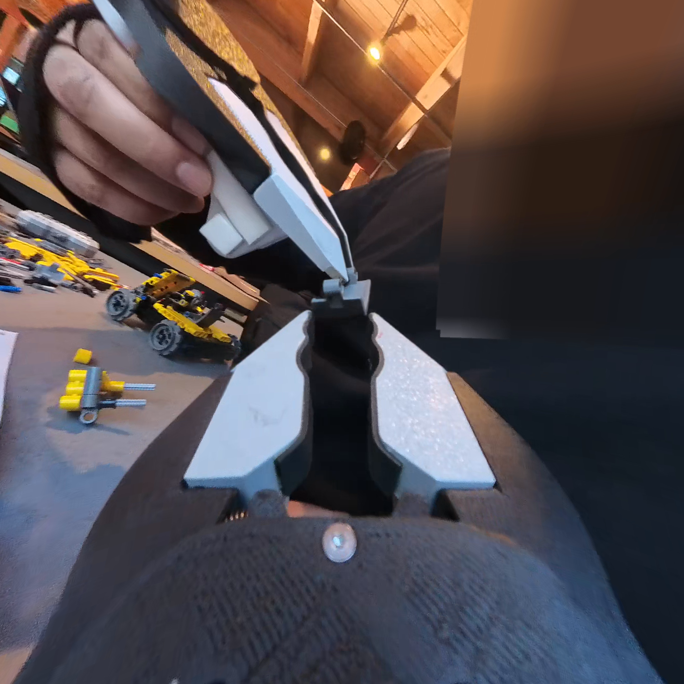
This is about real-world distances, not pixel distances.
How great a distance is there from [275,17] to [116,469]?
193.80 inches

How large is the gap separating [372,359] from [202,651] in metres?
0.083

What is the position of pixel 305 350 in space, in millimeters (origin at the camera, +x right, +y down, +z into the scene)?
(-13, 3, 107)

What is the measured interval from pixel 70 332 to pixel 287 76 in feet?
15.336

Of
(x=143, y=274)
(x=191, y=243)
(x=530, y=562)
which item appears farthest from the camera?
(x=143, y=274)

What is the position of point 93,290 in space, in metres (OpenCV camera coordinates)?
(-0.341, -0.071, 0.393)

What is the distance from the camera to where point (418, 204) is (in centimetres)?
25.6

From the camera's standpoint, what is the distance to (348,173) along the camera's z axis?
4.112 m

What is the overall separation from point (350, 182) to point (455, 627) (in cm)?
473.9

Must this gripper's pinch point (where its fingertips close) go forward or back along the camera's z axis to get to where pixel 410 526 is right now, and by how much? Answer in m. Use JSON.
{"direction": "back", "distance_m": 0.100}

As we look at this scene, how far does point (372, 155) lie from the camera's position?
12.980ft

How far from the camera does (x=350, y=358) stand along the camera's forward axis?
0.242 meters

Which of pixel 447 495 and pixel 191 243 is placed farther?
pixel 191 243

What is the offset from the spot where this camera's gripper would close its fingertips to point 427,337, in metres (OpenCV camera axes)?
(0.069, 0.011, 0.078)

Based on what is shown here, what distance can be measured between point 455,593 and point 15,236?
0.651m

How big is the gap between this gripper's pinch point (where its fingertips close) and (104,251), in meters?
0.845

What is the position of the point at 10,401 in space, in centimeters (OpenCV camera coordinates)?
(-18.2, 3.2, 15.7)

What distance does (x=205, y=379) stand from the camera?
1.078 ft

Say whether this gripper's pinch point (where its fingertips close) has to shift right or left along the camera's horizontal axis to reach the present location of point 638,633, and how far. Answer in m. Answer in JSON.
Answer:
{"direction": "right", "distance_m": 0.124}

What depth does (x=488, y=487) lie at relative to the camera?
6.2 cm

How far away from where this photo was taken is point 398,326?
242 millimetres

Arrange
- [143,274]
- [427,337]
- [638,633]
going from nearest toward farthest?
[638,633]
[427,337]
[143,274]

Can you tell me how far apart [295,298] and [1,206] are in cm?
64.1

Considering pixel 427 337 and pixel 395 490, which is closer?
pixel 395 490

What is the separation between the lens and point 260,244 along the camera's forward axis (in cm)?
15.2

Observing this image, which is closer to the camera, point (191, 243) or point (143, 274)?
point (191, 243)

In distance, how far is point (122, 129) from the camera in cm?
11.7
